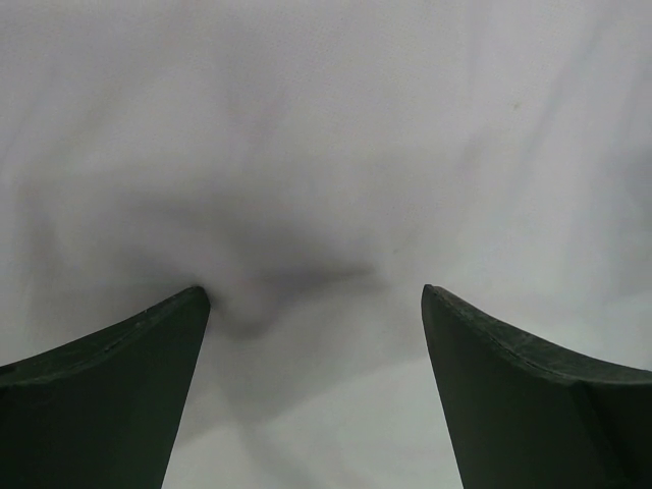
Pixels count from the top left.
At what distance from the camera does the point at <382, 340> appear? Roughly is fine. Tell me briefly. Somewhere near 18 cm.
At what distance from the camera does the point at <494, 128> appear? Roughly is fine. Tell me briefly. Somewhere near 17 cm.
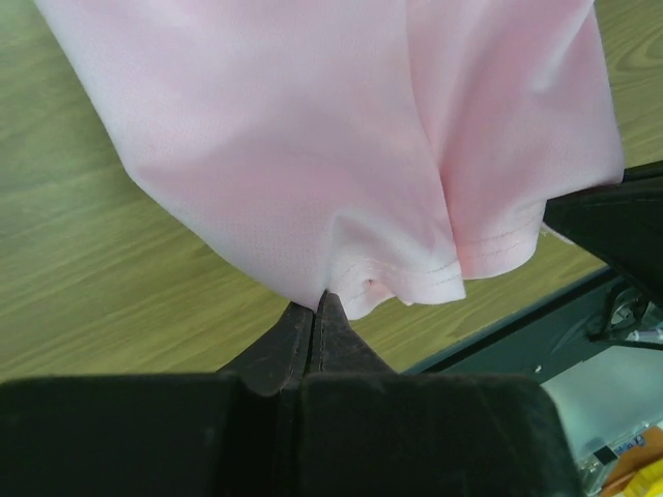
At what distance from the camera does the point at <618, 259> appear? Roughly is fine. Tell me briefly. Somewhere near 15 cm.
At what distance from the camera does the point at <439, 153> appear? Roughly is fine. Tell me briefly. Somewhere near 18 cm.
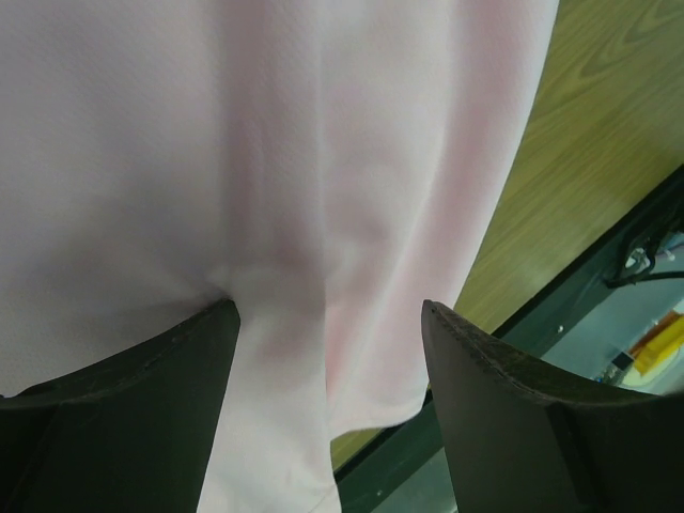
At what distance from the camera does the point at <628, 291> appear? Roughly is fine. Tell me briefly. Somewhere near 51 cm.
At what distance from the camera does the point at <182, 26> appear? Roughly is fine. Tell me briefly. Somewhere near 9 cm.
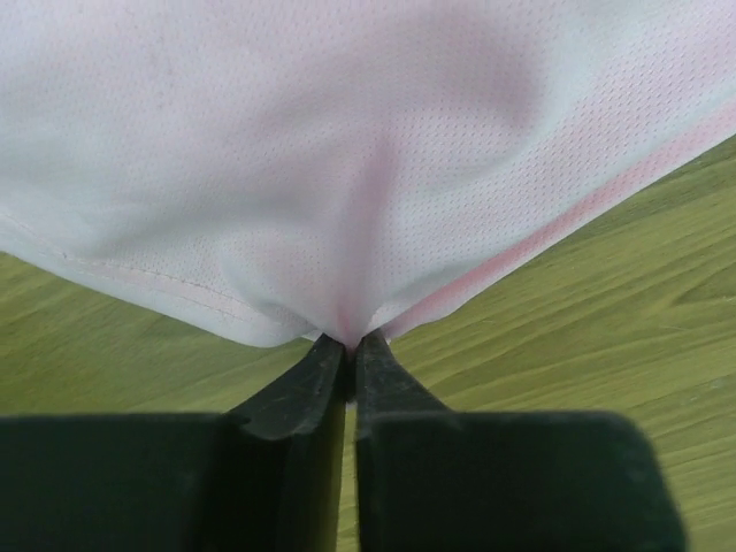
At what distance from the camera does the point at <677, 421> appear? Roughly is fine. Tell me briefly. Somewhere near 18 cm.
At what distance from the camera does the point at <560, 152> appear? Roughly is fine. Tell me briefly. Somewhere near 12 cm.
